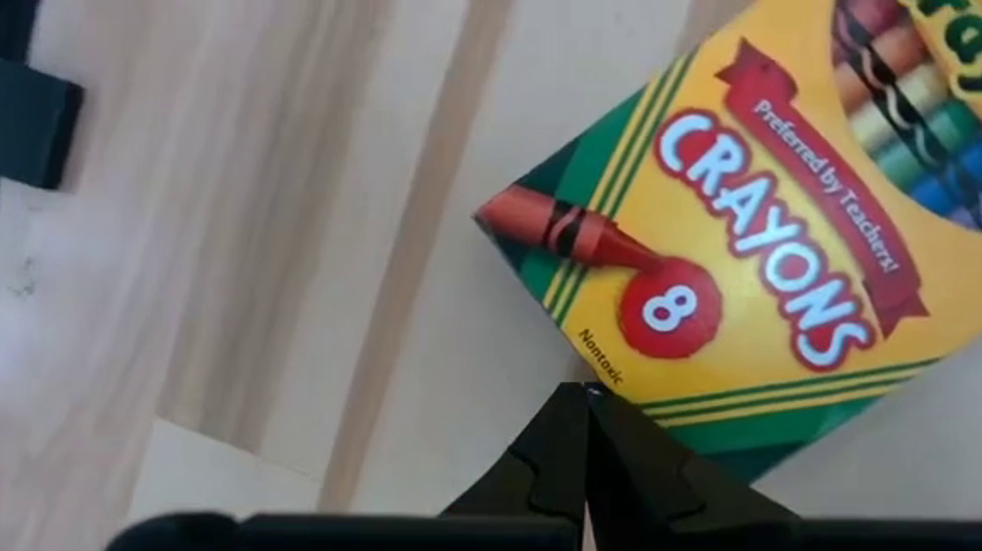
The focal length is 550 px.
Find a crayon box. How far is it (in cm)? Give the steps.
Position in the image: (800, 219)
Opposite edges: (709, 39), (935, 360)
Span in pixels = √((935 - 709)² + (360 - 39)²) = 393 px
Actual span ≈ 6.8 cm
Distance from the camera = focal length · actual span / span in pixels = 550 · 6.8 / 393 = 9.5 cm
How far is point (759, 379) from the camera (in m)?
0.098
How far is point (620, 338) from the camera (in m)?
0.100
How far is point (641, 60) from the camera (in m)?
0.112
